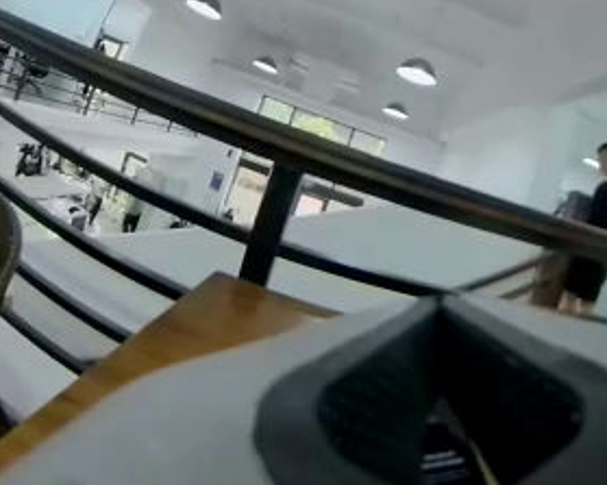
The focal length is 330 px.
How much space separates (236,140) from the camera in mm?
668

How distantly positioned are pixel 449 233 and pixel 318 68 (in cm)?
472.4

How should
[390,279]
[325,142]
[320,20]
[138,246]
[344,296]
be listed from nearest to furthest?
1. [325,142]
2. [390,279]
3. [344,296]
4. [138,246]
5. [320,20]

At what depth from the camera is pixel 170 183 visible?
6.230 m

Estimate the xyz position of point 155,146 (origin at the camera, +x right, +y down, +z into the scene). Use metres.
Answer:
(-2.591, -1.485, 5.648)

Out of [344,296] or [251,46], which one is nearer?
[344,296]

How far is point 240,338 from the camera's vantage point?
51.1 centimetres

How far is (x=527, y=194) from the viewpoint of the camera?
2999 millimetres

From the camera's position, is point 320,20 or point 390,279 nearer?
point 390,279

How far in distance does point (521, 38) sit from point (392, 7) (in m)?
2.005

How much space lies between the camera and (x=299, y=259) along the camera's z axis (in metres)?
0.759

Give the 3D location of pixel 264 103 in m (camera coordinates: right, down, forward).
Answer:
(-0.849, -2.551, 6.034)

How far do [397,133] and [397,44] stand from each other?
5.566 ft

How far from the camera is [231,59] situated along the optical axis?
585.7 centimetres

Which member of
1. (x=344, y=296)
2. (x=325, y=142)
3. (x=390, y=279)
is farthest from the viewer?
(x=344, y=296)

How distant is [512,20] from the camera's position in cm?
311.5

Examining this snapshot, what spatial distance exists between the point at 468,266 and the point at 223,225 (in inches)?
81.57

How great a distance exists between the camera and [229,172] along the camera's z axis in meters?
6.339

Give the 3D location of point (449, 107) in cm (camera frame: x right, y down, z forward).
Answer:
(247.5, -231.2, 499.7)

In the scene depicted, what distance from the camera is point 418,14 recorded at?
3.758 m

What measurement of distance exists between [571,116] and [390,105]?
3224 mm

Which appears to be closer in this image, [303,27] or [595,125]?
[595,125]

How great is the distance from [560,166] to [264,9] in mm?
5549
